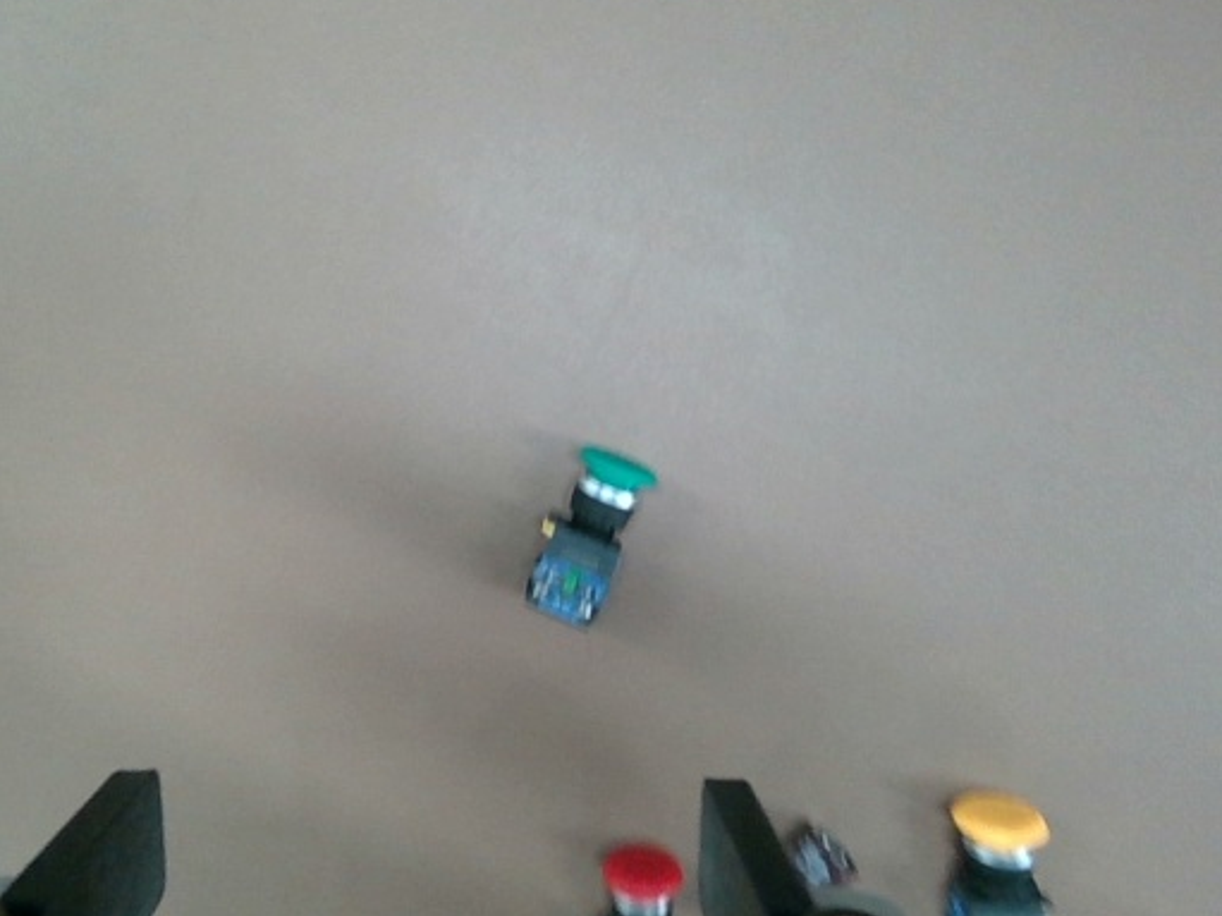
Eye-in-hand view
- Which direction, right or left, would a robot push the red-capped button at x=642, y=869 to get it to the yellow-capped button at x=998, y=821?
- right
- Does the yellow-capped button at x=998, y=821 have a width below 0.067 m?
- yes
